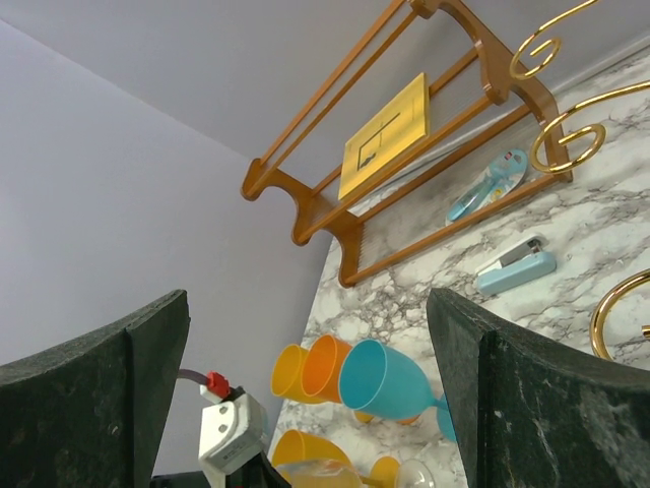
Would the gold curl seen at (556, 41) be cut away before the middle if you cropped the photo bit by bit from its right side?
yes

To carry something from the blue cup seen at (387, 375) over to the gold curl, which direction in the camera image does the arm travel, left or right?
right

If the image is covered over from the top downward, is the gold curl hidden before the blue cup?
yes

